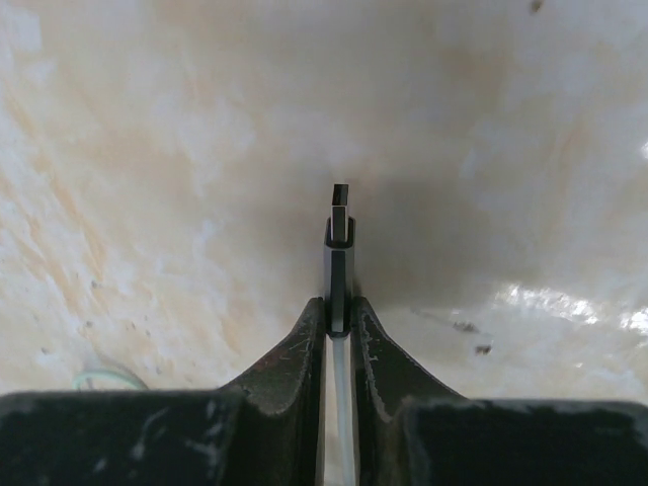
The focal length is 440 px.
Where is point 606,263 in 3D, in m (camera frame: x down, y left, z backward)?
(0.006, -0.076, -0.112)

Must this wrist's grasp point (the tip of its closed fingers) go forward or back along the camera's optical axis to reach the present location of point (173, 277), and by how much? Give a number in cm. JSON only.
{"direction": "forward", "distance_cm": 3.5}

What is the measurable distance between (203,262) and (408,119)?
3.86 inches

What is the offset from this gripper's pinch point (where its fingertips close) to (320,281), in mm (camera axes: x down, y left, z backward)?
(-8, 7, -5)

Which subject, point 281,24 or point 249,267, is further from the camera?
point 249,267

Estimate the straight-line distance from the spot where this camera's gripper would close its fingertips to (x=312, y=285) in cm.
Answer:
1.4

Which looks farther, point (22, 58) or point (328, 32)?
point (22, 58)

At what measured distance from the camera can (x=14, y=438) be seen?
34 millimetres

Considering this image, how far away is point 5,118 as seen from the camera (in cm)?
17.7

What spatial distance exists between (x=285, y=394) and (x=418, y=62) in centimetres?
8.4

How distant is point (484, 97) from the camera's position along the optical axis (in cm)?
10.5

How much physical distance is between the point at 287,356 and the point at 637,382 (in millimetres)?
108

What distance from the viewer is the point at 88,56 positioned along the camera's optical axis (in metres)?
0.15

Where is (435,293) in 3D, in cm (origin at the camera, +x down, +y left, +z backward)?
(1.6, -3.6, -13.8)

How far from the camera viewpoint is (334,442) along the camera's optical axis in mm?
195

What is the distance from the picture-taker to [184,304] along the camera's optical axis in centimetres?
18.9

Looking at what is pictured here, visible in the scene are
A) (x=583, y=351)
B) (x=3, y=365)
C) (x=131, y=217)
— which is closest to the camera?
(x=583, y=351)

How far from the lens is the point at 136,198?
170 mm

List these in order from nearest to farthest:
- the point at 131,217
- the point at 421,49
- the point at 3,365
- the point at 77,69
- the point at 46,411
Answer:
the point at 46,411, the point at 421,49, the point at 77,69, the point at 131,217, the point at 3,365

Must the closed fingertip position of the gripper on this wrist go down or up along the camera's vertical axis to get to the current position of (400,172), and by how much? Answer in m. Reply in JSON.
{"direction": "up", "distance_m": 0.041}

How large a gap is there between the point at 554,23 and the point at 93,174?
161 millimetres

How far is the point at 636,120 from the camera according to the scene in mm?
94

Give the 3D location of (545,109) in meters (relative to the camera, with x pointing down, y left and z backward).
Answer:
(-0.032, -0.053, -0.101)

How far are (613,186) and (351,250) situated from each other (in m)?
0.07

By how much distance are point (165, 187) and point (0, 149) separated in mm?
82

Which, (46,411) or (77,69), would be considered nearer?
(46,411)

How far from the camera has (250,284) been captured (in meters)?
0.17
